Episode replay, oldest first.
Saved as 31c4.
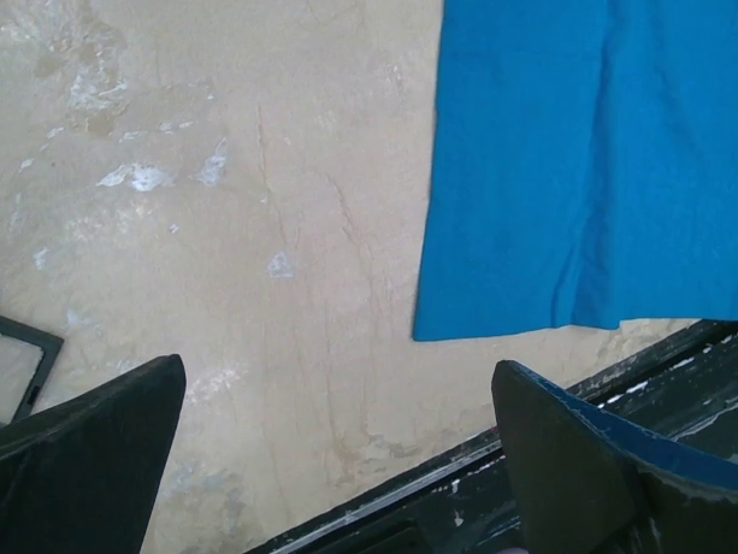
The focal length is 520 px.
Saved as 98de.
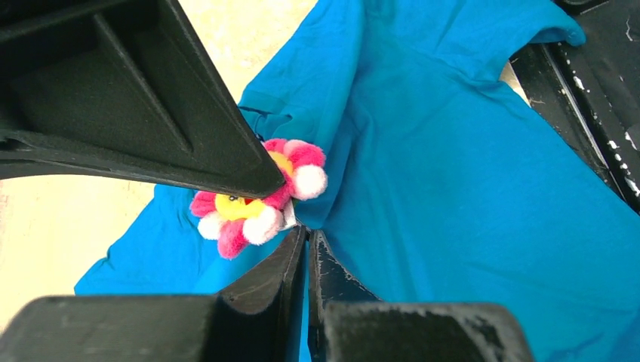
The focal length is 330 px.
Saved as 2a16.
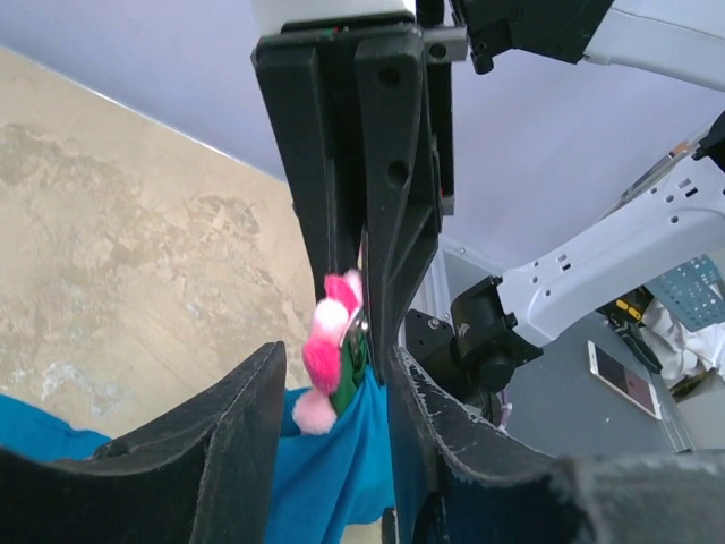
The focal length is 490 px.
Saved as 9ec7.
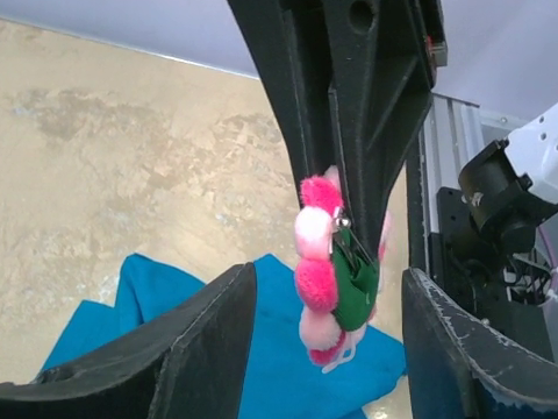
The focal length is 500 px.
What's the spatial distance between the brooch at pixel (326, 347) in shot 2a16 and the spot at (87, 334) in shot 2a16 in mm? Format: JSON {"result_mm": 305}
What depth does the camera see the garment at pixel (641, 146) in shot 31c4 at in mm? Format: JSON {"result_mm": 369}
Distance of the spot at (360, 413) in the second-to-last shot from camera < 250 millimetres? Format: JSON {"result": true}
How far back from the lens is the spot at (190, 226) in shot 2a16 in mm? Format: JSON {"result_mm": 516}
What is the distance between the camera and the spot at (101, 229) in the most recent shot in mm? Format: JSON {"result_mm": 514}
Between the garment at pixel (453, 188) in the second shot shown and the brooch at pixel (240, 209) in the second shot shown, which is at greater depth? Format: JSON {"result": "garment"}
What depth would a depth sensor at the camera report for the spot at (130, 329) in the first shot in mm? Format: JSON {"result_mm": 308}
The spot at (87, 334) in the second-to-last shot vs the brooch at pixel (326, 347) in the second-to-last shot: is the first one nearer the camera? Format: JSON {"result": false}
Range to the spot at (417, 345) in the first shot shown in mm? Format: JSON {"result_mm": 361}
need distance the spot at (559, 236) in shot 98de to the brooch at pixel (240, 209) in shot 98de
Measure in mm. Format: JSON {"result_mm": 183}
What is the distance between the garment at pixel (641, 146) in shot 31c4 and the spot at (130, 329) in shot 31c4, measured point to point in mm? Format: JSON {"result_mm": 363}
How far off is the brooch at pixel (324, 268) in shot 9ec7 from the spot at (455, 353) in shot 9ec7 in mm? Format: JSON {"result_mm": 77}
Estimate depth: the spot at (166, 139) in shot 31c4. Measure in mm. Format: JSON {"result_mm": 290}
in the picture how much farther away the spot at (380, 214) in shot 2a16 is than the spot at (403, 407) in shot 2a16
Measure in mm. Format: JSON {"result_mm": 84}
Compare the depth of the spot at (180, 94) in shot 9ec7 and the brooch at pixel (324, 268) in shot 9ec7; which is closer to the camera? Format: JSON {"result": "brooch at pixel (324, 268) in shot 9ec7"}
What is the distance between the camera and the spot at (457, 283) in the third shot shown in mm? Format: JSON {"result_mm": 721}
